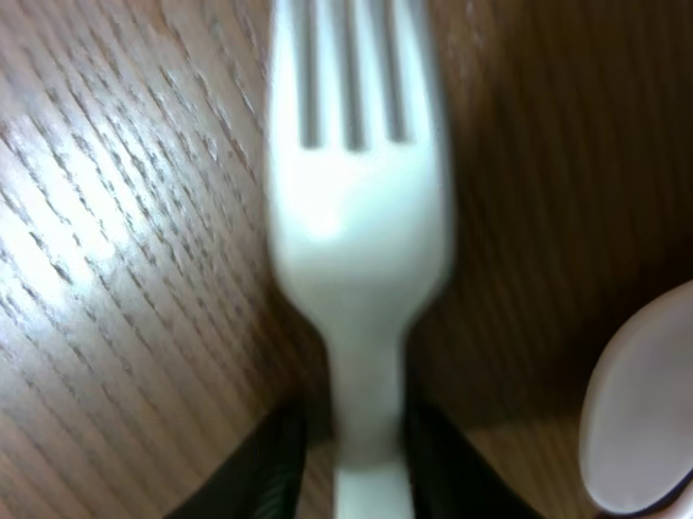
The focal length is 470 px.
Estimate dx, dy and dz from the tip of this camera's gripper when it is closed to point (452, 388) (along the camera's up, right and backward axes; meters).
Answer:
(0.007, 0.022, -0.001)

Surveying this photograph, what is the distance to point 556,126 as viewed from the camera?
76mm

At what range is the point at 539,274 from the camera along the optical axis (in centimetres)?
8.7

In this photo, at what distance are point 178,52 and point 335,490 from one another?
0.092 m

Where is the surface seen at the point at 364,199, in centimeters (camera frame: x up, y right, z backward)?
(0.9, 0.3, -7.0)

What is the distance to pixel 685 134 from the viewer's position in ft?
0.257

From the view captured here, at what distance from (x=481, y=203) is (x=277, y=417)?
5.2 centimetres

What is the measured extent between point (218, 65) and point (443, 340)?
0.205ft

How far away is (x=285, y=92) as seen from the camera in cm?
6.7

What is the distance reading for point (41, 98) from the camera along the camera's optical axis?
0.228ft

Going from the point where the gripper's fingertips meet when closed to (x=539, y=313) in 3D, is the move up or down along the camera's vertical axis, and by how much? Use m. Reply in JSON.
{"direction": "up", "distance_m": 0.023}

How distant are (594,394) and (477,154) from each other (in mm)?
47

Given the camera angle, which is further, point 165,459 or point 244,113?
point 165,459

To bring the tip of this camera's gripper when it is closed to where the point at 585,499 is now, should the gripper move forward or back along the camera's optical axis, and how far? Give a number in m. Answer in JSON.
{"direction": "forward", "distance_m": 0.017}

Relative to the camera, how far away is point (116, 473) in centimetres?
9.9

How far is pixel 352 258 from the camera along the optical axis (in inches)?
2.88

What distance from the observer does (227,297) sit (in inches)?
3.33

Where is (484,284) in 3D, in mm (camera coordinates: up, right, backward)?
(-5, 26, -87)

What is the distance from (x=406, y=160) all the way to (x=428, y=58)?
0.014 metres

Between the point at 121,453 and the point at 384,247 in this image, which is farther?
the point at 121,453

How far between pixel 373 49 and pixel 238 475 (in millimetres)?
61

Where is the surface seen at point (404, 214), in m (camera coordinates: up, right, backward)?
(0.007, 0.009, -0.072)

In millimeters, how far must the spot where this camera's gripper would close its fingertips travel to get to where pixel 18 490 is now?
71

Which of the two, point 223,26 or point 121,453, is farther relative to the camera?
point 121,453

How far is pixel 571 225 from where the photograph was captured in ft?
0.274
